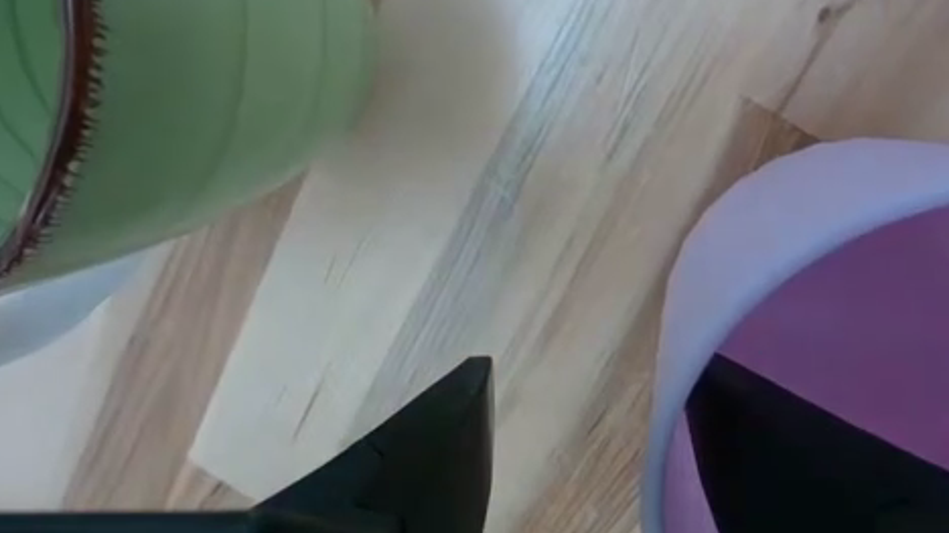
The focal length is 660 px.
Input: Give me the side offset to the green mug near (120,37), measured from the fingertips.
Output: My estimate is 0.057 m to the left.
